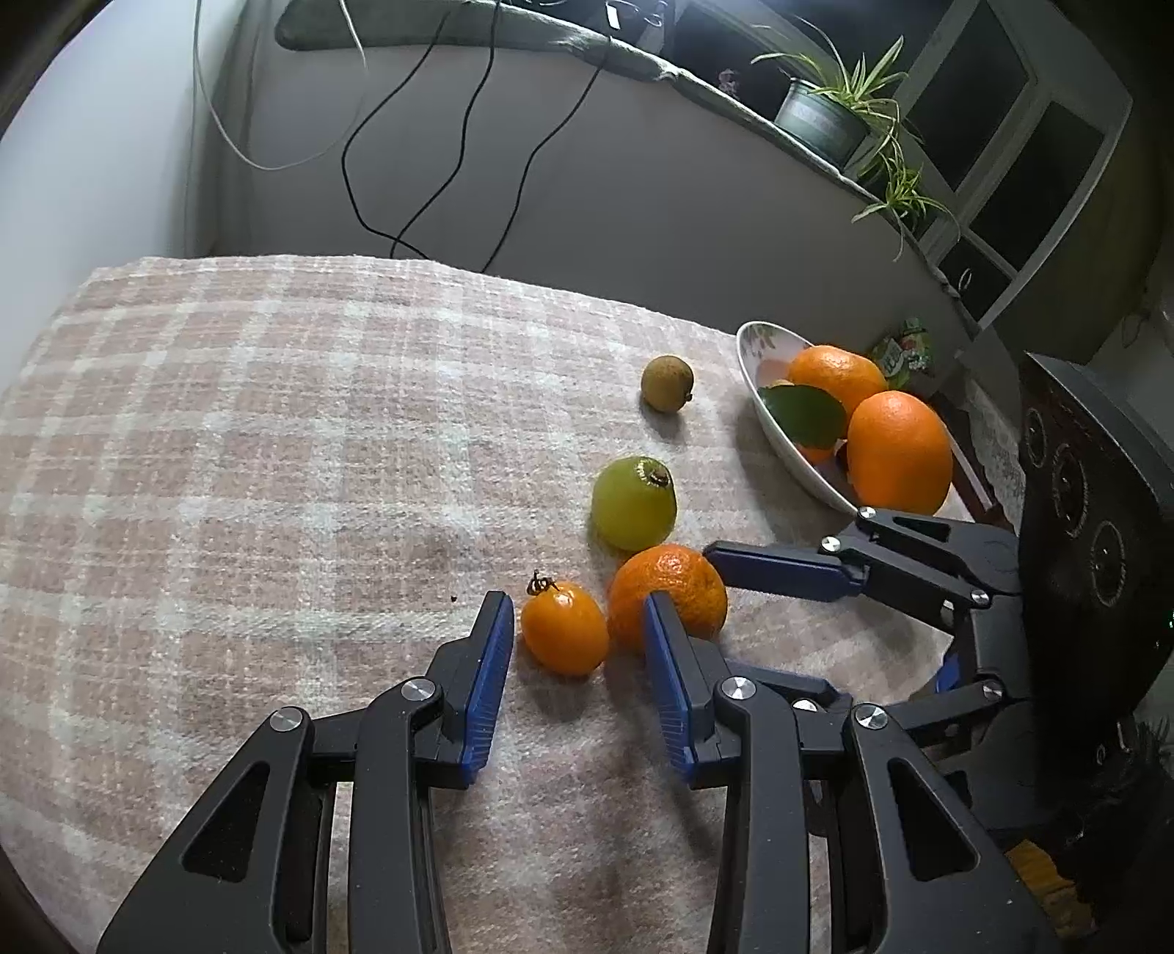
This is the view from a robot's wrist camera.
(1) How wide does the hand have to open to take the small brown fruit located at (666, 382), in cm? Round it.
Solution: 3 cm
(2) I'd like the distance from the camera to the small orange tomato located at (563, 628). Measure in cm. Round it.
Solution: 12 cm
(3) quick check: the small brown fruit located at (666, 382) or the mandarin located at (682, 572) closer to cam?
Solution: the mandarin
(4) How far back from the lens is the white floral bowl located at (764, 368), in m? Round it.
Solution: 0.28 m
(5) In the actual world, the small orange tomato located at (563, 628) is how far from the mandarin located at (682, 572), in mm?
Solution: 40 mm
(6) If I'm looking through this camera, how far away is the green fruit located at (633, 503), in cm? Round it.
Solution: 16 cm
